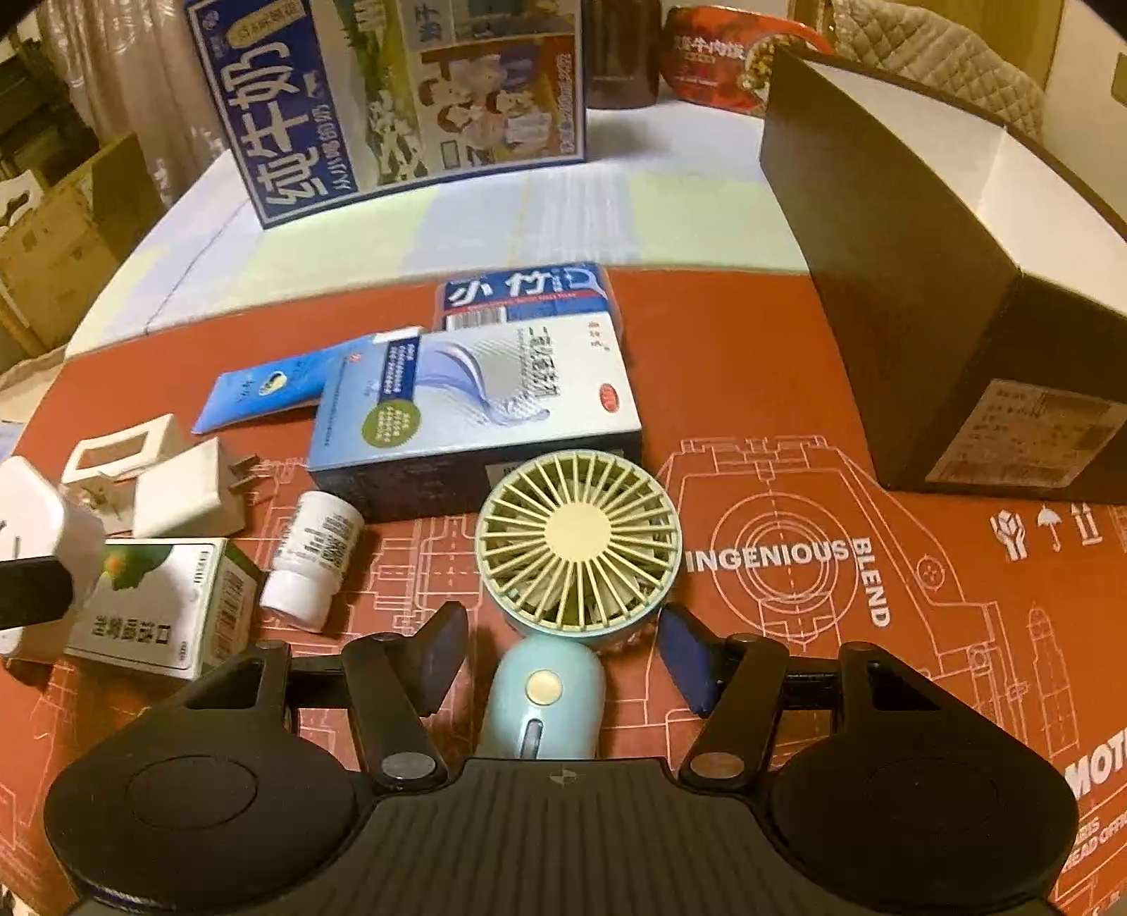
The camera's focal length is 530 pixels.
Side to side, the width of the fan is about 55 millimeters.
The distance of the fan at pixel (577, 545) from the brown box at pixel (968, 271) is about 155 millimeters.
